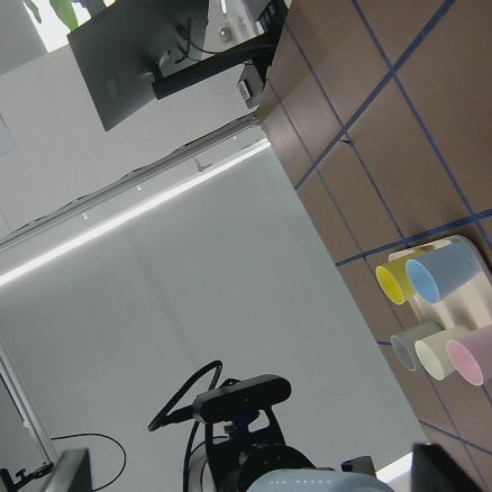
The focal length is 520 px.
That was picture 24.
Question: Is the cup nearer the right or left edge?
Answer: Right.

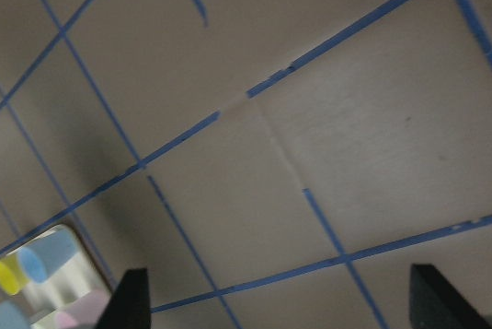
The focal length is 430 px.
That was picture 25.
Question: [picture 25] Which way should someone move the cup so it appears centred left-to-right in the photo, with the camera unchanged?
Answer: Right.

